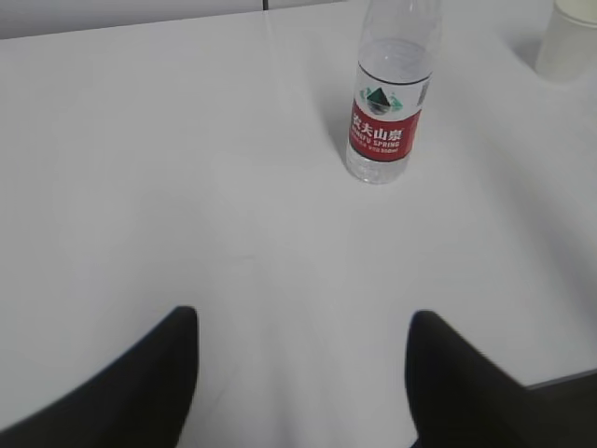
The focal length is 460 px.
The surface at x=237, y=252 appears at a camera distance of 40.1 cm.
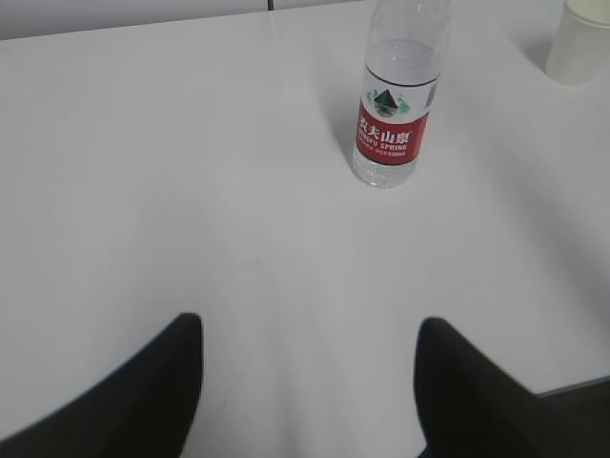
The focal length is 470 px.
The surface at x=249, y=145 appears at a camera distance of 48.9 cm.
